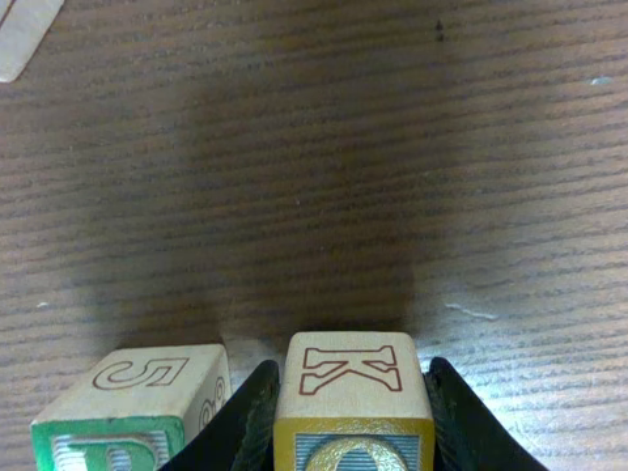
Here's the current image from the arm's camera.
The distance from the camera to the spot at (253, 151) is 10.2 centimetres.
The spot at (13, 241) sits 10.9 centimetres from the camera.
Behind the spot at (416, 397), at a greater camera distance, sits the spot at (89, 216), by 3.1 centimetres.
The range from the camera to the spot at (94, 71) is 10.0 centimetres.
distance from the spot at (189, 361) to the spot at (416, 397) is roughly 5.5 centimetres
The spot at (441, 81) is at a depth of 9.5 centimetres.
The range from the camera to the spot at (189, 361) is 10.3 centimetres.
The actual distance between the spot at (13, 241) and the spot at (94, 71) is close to 4.7 centimetres.
